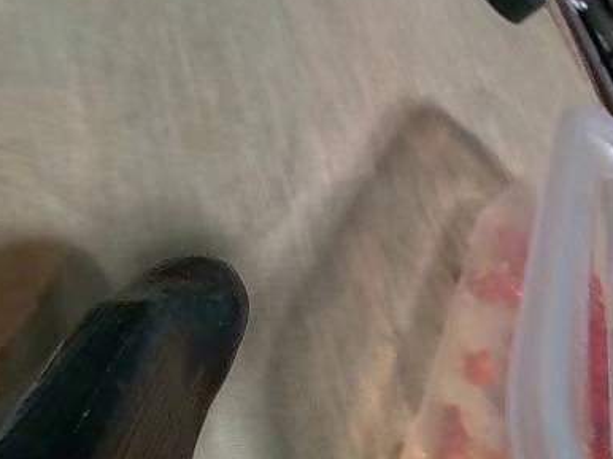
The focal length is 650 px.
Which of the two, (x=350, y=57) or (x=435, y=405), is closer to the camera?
(x=435, y=405)

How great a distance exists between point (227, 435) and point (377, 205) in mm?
97

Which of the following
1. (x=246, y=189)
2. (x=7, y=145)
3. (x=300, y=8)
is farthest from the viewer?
(x=300, y=8)

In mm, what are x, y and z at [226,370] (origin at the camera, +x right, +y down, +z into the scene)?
(-12, 22, 103)

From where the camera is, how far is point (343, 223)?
0.196 meters

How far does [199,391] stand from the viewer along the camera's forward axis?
91 millimetres

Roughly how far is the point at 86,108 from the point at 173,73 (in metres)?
0.031

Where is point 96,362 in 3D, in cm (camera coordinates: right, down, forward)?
(-2.1, 1.4, 6.9)

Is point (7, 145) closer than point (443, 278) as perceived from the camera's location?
Yes

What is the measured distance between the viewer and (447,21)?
1.067ft

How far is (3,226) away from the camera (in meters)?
0.132

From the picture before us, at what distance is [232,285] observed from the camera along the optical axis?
103 mm

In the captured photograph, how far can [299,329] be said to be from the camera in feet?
0.544

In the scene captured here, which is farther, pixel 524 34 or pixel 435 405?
pixel 524 34

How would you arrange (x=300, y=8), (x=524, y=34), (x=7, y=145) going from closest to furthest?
(x=7, y=145), (x=300, y=8), (x=524, y=34)

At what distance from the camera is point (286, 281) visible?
17.1 centimetres

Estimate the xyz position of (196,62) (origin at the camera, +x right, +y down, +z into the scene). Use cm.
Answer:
(-3.1, -4.7, 18.8)

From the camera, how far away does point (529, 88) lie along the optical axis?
36.8 cm

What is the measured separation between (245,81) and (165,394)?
137 millimetres

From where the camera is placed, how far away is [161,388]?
7.5cm

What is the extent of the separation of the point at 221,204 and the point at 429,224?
85 mm

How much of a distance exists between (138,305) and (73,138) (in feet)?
0.278

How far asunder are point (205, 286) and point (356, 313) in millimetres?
93
